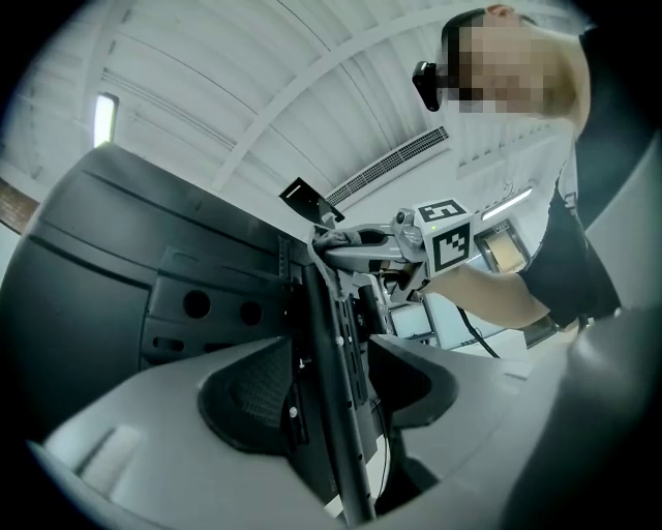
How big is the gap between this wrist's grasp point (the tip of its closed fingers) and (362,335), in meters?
0.30

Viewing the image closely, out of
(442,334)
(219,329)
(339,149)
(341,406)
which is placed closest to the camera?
(219,329)

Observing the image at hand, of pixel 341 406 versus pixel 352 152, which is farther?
pixel 352 152

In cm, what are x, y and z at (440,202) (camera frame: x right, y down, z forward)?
(15.4, -8.5, 18.7)

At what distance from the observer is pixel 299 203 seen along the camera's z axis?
21.15 inches

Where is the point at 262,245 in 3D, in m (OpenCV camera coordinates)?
(-0.166, -0.040, 0.359)

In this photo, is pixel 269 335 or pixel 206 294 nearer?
pixel 206 294

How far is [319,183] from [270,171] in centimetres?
54.2

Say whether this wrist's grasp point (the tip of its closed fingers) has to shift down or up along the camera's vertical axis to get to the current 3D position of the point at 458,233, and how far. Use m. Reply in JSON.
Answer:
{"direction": "up", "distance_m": 0.086}

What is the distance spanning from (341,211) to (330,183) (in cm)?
34.8

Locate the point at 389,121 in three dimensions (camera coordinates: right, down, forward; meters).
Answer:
(0.537, -1.298, 1.100)

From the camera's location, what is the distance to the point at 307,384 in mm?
205

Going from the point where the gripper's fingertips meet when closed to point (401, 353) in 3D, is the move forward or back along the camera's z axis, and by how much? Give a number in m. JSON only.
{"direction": "back", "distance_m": 0.049}

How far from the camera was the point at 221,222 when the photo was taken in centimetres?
29.3

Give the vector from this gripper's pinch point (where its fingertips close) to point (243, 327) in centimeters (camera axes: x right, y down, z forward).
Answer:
(-11.4, 2.6, 5.7)

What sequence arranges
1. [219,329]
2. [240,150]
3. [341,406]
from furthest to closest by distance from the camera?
[240,150], [341,406], [219,329]

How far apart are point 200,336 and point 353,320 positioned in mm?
307

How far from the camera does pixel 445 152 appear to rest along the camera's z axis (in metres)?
1.11

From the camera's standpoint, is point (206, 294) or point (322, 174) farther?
point (322, 174)

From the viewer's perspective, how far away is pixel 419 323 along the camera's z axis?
3.20 m

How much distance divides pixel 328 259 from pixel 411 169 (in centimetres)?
163.0

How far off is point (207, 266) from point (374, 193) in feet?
5.47

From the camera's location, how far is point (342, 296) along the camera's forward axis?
19.9 centimetres

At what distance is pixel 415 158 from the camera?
1177mm

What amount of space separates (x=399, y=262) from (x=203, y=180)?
6.318ft

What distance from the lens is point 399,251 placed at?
18.6 centimetres

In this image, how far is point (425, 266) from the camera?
0.17 metres
